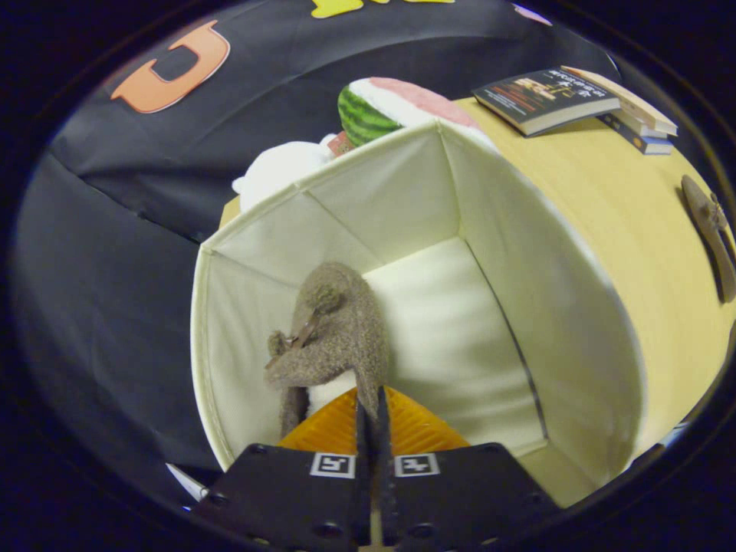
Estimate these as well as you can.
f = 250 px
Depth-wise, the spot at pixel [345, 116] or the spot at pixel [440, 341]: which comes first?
The spot at pixel [440, 341]
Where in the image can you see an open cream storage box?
[556, 307]
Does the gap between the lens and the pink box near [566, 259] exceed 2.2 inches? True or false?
No pink box visible
